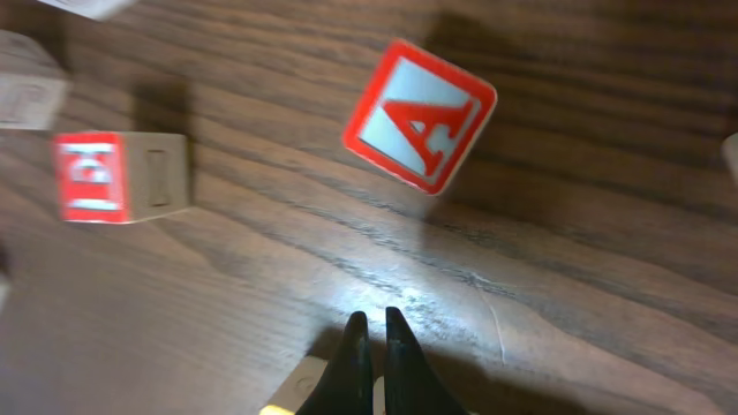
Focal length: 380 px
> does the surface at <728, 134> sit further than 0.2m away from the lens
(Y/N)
N
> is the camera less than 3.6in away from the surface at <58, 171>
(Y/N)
N
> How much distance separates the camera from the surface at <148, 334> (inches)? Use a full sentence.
The estimated depth of the surface at <148, 334> from the camera is 7in.
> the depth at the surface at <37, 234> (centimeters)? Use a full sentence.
Relative to the camera, the surface at <37, 234> sits at a depth of 18cm.
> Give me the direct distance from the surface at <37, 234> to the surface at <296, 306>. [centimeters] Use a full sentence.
As the crow flies, the surface at <37, 234> to the surface at <296, 306> is 14cm.
